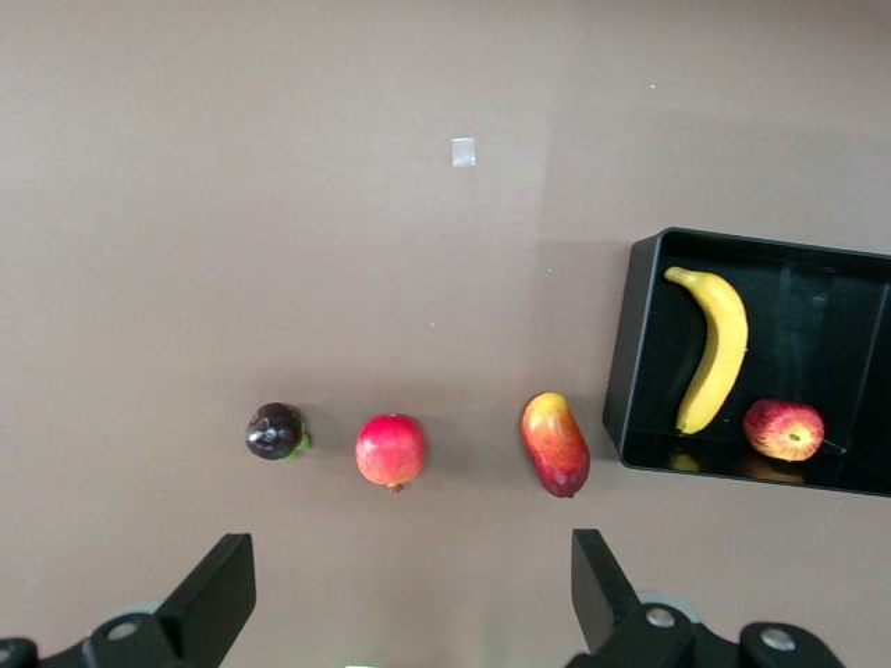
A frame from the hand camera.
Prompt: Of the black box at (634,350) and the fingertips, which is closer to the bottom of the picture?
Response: The fingertips.

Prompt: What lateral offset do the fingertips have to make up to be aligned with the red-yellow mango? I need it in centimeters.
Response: Right by 12.3 cm.

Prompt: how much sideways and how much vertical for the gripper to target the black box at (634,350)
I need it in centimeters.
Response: Right by 19.5 cm, then up by 1.9 cm.

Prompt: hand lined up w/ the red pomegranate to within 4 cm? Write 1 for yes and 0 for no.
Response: 0

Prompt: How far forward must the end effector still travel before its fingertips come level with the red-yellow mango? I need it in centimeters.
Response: 41.3 cm.

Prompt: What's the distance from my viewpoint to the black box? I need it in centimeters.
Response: 54.1 cm.

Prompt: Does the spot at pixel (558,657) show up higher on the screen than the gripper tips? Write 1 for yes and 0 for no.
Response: 0.

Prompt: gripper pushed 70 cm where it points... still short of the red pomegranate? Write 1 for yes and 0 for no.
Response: 0

